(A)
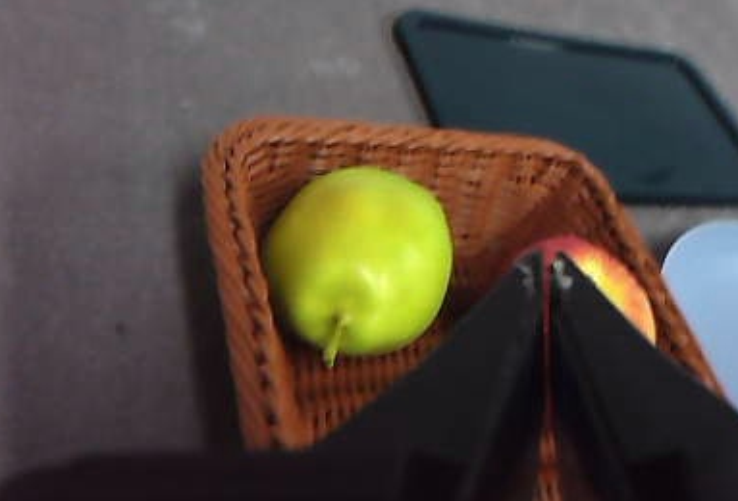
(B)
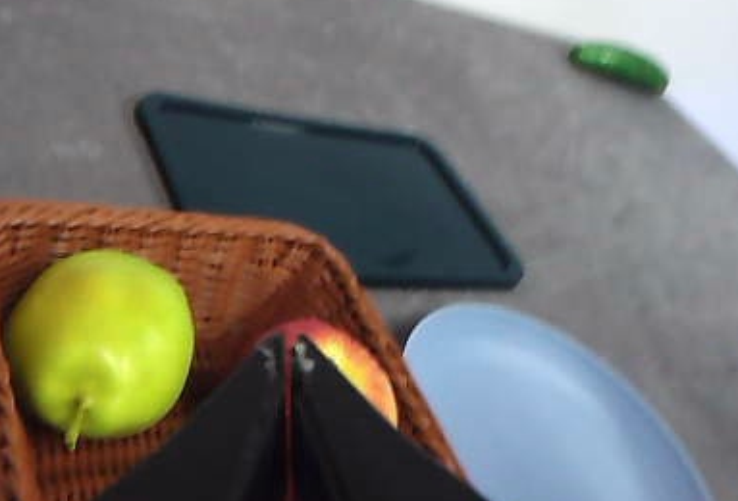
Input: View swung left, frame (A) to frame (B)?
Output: no
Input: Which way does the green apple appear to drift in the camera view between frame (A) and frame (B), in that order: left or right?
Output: left
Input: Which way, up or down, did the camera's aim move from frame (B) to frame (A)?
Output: down
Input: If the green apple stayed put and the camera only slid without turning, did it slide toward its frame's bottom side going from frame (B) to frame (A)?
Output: yes
